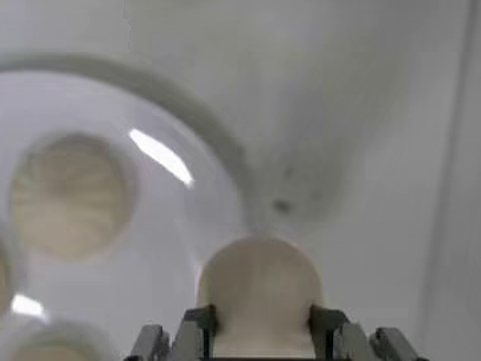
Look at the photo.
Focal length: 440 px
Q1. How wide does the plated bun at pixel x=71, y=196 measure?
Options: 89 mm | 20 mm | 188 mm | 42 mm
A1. 89 mm

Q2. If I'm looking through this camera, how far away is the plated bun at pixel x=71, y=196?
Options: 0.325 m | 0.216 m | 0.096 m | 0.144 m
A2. 0.325 m

